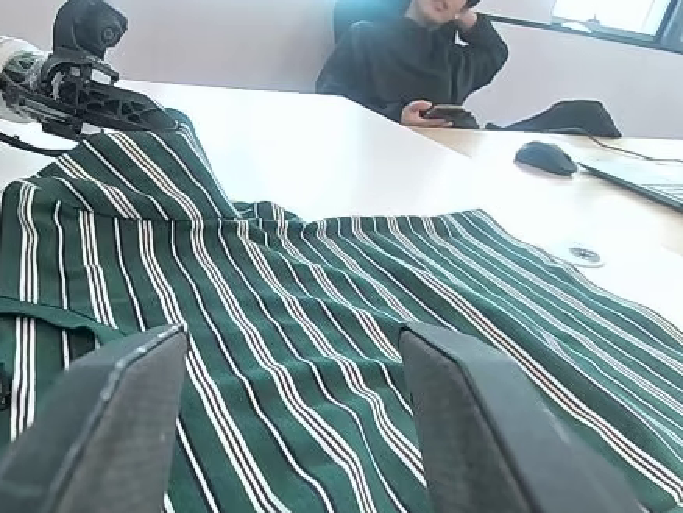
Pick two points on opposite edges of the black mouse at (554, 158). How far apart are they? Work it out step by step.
Actual span ≈ 8.9 cm
Edges: (522, 148), (578, 167)
Span in the image = sqrt((578 - 522)^2 + (167 - 148)^2) = 59 px
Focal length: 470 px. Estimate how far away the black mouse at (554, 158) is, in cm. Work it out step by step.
Depth = focal length * actual span / span in the image = 470 * 8.9 / 59 = 70.9 cm
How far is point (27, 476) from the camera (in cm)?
5.8
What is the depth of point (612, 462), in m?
0.22
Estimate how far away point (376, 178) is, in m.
0.59
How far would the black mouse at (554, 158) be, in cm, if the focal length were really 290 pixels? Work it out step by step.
Depth = focal length * actual span / span in the image = 290 * 8.9 / 59 = 43.7 cm
